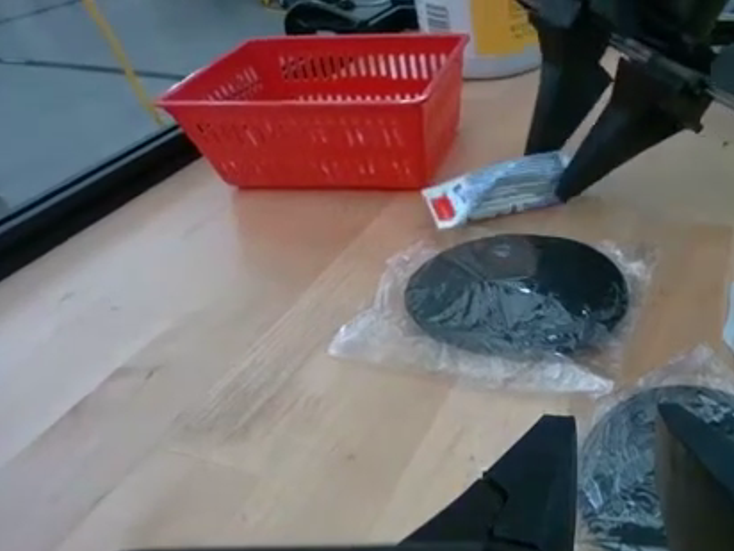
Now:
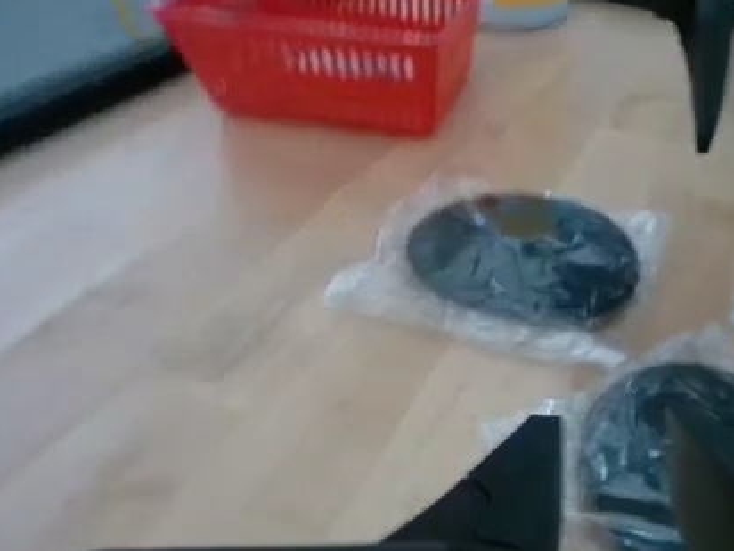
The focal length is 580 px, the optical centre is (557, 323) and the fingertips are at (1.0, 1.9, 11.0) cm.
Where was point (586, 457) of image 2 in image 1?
[581, 486]
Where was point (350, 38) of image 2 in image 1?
[344, 105]
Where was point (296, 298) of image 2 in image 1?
[304, 358]
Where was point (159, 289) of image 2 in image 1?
[179, 362]
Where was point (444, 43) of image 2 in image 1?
[431, 99]
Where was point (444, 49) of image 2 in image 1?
[431, 104]
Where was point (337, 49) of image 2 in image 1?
[332, 116]
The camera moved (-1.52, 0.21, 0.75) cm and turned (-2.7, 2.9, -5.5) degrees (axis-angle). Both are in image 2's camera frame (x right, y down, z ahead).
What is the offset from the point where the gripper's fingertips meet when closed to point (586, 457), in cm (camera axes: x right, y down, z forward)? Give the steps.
In image 1: (581, 486)
Lens distortion: small
Without the rotation = (581, 486) rotated by (2.7, -2.9, 5.5) degrees = (537, 457)
Shift in x = 537 - 586 = -49 px
Pixels from centre = 537 - 557 = -20 px
Depth = (focal length × move right - pixels from centre × move ahead) / shift = (580 × (-1.52) - (-20) × 0.75) / (-49) = (-881.6 - (-15)) / (-49) = -866.6 / (-49) = 17.7 cm
Right of the camera = (x - centre x) × depth / focal length = (586 - 557) × 17.7 / 580 = 0.9 cm
Down from the camera = (y - centre y) × depth / focal length = (457 - 323) × 17.7 / 580 = 4.1 cm
From the fingertips = (right, down, depth) - fingertips = (0.9, 4.1, 17.7) - (1.0, 1.9, 11.0) = (-0.1, 2.2, 6.7) cm
Would closing now pinch that exact spot? no
